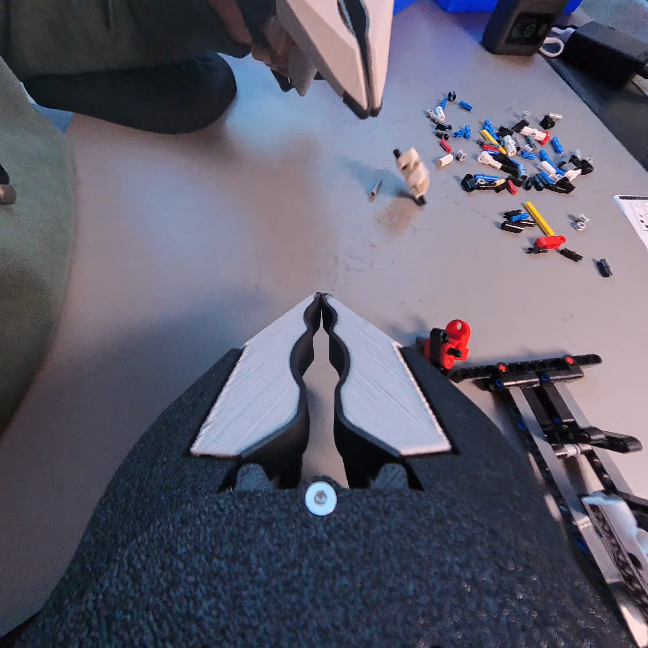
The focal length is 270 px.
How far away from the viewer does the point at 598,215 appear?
0.26 meters

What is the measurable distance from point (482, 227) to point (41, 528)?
0.34 metres

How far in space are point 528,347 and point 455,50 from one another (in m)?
0.44

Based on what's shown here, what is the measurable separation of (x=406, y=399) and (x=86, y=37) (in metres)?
0.37

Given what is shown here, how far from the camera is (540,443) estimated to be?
0.499ft

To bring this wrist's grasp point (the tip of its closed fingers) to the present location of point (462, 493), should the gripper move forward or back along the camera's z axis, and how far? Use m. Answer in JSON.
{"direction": "back", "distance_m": 0.096}

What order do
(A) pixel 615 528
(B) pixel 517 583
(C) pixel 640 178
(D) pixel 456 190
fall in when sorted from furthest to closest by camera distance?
(C) pixel 640 178 → (D) pixel 456 190 → (A) pixel 615 528 → (B) pixel 517 583

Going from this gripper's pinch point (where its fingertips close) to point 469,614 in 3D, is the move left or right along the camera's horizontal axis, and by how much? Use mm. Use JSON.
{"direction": "right", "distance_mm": 21}

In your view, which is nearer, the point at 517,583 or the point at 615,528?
the point at 517,583

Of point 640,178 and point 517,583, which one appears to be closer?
point 517,583

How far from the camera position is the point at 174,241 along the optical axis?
0.659ft

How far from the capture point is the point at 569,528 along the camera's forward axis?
139 millimetres

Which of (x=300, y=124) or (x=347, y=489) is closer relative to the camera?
(x=347, y=489)

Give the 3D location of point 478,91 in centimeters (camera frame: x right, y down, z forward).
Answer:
(19.1, -28.6, 33.6)

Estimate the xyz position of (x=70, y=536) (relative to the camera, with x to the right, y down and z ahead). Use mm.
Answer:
(-117, 98, 126)

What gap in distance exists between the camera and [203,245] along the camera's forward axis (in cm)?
20.2

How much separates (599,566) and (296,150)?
1.119 feet

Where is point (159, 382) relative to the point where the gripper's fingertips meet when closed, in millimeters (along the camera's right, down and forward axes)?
(-96, 49, 6)

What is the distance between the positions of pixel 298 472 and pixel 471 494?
0.11 meters

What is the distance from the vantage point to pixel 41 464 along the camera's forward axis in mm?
136

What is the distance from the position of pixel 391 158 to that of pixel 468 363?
0.21 metres

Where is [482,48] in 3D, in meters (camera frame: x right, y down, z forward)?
(0.227, -0.394, 0.389)

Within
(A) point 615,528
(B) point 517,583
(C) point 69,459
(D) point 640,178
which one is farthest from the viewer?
(D) point 640,178

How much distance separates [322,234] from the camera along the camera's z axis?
0.714 feet

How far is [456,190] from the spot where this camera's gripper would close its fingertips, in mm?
196

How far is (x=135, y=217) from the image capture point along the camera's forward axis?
0.21 meters

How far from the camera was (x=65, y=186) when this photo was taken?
199 millimetres
